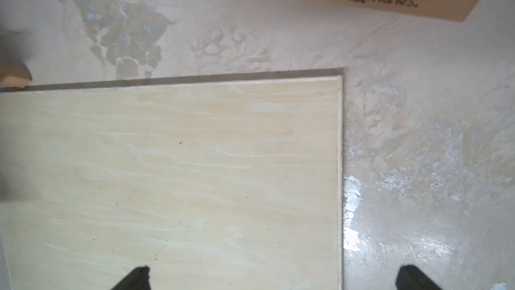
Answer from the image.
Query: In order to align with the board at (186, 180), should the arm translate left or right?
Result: Easy: left.
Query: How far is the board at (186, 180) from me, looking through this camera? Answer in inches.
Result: That's 10.1 inches.
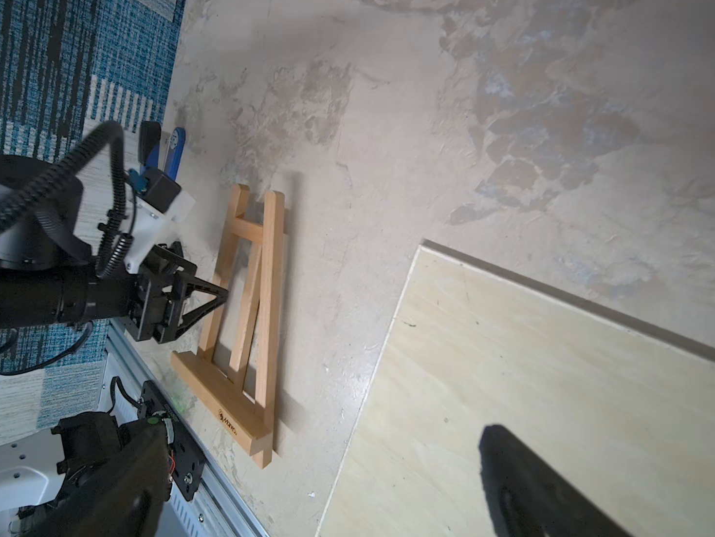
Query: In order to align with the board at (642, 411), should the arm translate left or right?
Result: Easy: right.
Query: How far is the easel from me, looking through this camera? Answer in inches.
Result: That's 14.1 inches.
